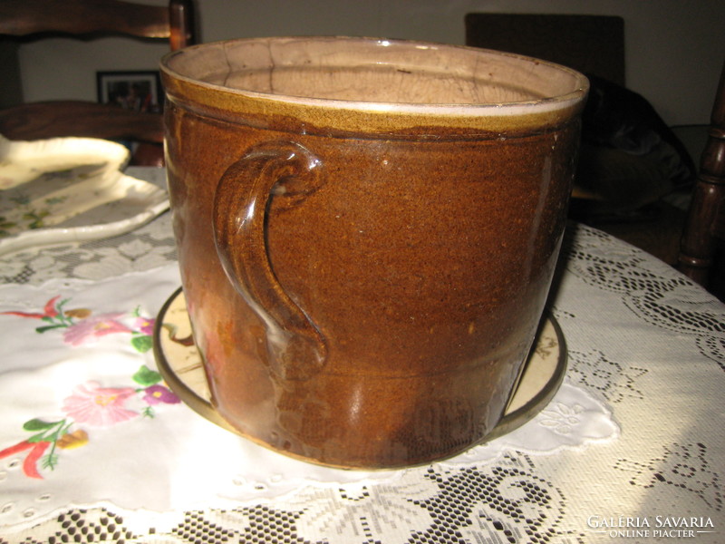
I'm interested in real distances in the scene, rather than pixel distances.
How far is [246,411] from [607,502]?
0.22 m

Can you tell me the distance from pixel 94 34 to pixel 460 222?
7.70ft

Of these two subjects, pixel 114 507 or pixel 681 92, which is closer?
pixel 114 507

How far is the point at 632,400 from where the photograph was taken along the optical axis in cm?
45

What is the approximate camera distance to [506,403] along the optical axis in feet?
1.35

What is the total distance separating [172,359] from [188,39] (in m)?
0.71

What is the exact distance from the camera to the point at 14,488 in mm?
349

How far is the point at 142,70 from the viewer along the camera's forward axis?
233cm

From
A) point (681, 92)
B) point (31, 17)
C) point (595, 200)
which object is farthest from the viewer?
point (681, 92)

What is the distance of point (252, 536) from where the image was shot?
1.09 feet

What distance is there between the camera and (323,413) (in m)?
0.36

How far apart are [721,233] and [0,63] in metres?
2.15

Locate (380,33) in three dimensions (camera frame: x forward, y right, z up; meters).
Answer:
(2.56, 0.07, 0.99)

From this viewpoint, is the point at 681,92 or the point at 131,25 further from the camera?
the point at 681,92

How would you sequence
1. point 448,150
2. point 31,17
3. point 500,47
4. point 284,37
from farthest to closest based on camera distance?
1. point 500,47
2. point 31,17
3. point 284,37
4. point 448,150

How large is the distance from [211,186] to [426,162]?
114 millimetres

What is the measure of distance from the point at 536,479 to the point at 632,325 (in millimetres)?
233

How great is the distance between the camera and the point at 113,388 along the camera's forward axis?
44 centimetres

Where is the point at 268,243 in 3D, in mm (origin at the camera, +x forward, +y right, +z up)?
(305, -46, 14)

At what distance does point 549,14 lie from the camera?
112 inches

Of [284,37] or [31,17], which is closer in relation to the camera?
[284,37]

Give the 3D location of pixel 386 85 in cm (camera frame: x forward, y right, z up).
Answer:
(50, 2, 15)

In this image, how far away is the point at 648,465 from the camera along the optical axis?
390mm
